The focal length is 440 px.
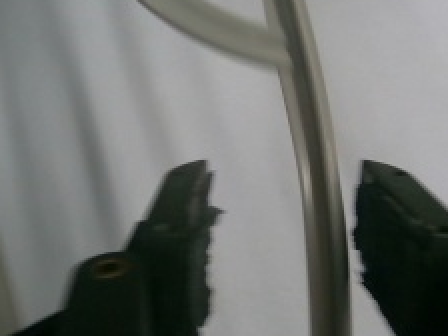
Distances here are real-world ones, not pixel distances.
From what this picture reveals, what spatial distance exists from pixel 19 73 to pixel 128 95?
63 mm

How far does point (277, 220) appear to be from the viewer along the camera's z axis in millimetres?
258

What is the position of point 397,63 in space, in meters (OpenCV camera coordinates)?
(0.128, -0.077, 0.316)

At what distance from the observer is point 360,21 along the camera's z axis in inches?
12.68

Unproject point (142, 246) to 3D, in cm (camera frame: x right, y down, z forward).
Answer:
(-1.4, 1.4, 7.7)

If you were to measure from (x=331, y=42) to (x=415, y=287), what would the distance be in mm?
264

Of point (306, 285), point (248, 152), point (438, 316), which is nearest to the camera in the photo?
point (438, 316)

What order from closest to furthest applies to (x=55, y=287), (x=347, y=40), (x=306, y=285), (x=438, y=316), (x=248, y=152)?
(x=438, y=316)
(x=55, y=287)
(x=306, y=285)
(x=248, y=152)
(x=347, y=40)

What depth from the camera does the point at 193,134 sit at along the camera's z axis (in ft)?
0.873

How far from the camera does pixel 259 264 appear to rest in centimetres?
24.7

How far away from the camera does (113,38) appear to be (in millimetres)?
277

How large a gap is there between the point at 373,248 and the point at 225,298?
15.7 cm

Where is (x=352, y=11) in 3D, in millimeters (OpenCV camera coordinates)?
(97, -118, 324)

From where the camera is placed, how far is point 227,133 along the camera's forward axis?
0.891 feet

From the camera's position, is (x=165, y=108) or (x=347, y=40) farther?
(x=347, y=40)

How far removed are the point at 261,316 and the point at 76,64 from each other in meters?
0.183

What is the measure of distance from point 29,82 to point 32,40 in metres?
0.028

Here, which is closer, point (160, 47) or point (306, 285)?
point (306, 285)

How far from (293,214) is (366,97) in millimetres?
105

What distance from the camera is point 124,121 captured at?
0.856 feet

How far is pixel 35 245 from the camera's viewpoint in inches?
8.99

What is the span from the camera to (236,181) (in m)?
0.262

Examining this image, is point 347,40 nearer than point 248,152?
No
